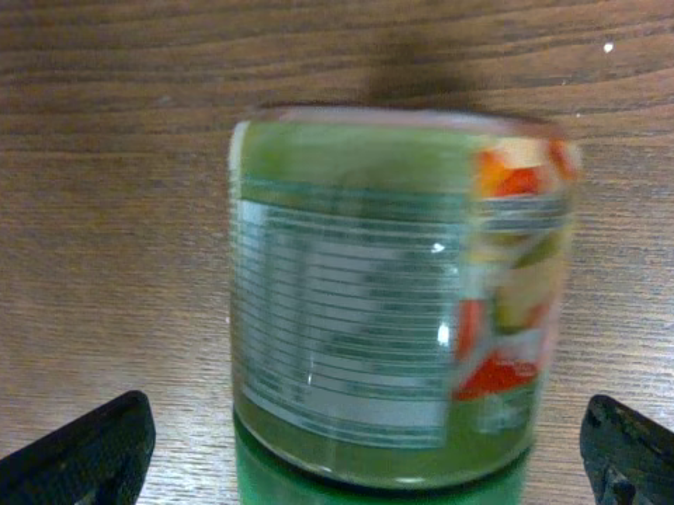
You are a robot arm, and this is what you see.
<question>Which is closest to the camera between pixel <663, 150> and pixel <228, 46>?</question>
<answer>Pixel <663, 150></answer>
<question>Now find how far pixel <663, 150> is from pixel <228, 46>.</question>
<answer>12.0 centimetres</answer>
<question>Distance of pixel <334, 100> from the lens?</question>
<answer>12.8 centimetres</answer>
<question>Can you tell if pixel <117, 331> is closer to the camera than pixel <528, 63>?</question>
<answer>Nope</answer>
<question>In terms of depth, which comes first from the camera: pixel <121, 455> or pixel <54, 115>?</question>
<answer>Pixel <121, 455></answer>
